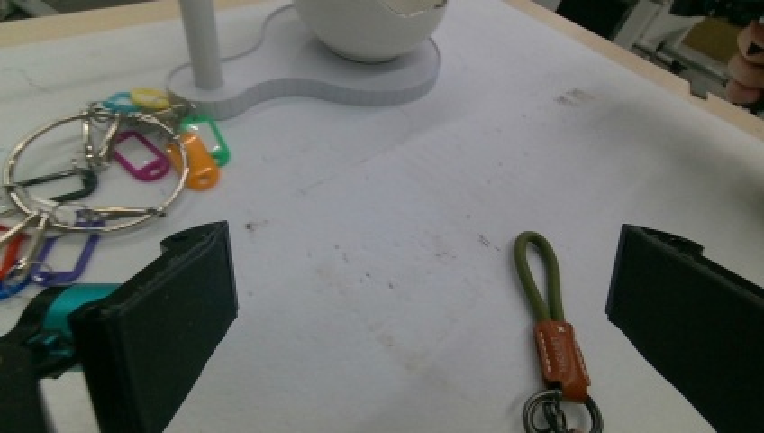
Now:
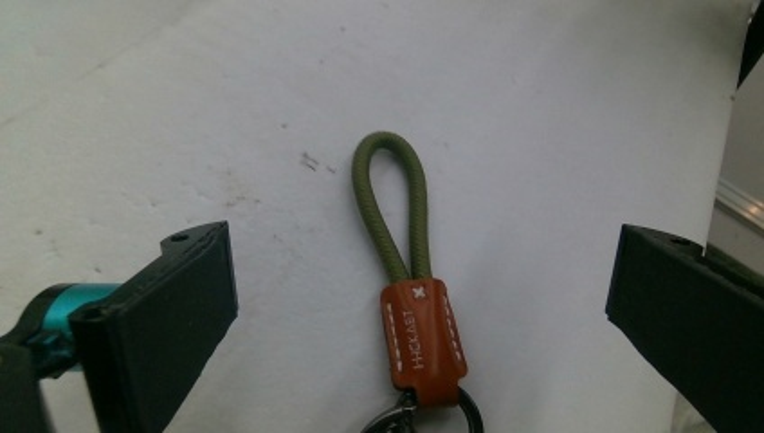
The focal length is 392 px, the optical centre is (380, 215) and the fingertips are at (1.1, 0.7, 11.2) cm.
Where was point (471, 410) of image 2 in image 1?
[594, 409]
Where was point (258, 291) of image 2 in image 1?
[456, 309]
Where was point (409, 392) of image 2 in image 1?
[556, 385]
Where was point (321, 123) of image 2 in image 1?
[490, 219]
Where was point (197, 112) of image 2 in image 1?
[417, 198]
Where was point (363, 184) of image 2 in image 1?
[521, 258]
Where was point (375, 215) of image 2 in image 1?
[529, 278]
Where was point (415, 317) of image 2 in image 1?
[559, 342]
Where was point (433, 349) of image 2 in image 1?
[570, 363]
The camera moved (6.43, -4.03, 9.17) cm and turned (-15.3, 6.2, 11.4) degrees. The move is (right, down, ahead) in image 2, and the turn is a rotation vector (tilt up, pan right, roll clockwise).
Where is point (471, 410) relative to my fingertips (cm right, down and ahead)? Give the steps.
Same point in image 1: (594, 409)
Lens distortion: small
With the camera's turn undone = (594, 409) rotated by (15.3, -6.2, -11.4) degrees = (549, 250)
Disparity in y = 250 - 410 = -160 px
Pixels from centre = 250 - 215 = 35 px
Depth = (focal length * move down - pixels from centre * move ahead) / disparity = (392 * (-4.03) - 35 * 9.17) / (-160) = (-1579.76 - 320.95) / (-160) = -1900.71 / (-160) = 11.9 cm
Right of the camera = (x - centre x) * depth / focal length = (471 - 380) * 11.9 / 392 = 2.8 cm
Down from the camera = (y - centre y) * depth / focal length = (410 - 215) * 11.9 / 392 = 5.9 cm
From the fingertips = (right, down, depth) - fingertips = (2.8, 5.9, 11.9) - (1.1, 0.7, 11.2) = (1.7, 5.2, 0.7) cm
Would closing now pinch that exact spot? no
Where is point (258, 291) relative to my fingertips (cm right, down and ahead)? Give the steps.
Same point in image 1: (456, 309)
Lens distortion: small
With the camera's turn undone = (456, 309) rotated by (15.3, -6.2, -11.4) degrees = (418, 191)
Disparity in x = 418 - 258 = 160 px
Pixels from centre = 418 - 380 = 38 px
Depth = (focal length * move right - pixels from centre * move ahead) / disparity = (392 * 6.43 - 38 * 9.17) / 160 = (2520.56 - 348.46) / 160 = 2172.1 / 160 = 13.6 cm
Right of the camera = (x - centre x) * depth / focal length = (258 - 380) * 13.6 / 392 = -4.2 cm
Down from the camera = (y - centre y) * depth / focal length = (291 - 215) * 13.6 / 392 = 2.6 cm
From the fingertips = (right, down, depth) - fingertips = (-4.2, 2.6, 13.6) - (1.1, 0.7, 11.2) = (-5.3, 1.9, 2.4) cm
Would closing now pinch that exact spot? no
